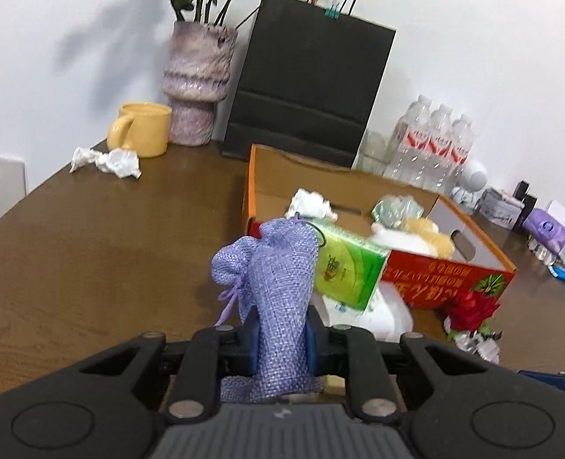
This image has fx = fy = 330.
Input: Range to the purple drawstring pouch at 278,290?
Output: 0.137 m.
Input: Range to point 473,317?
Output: 0.289 m.
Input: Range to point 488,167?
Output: 0.764 m.
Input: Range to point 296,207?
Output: 0.429 m.
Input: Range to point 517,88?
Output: 0.648 m.
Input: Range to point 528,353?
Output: 0.306 m.
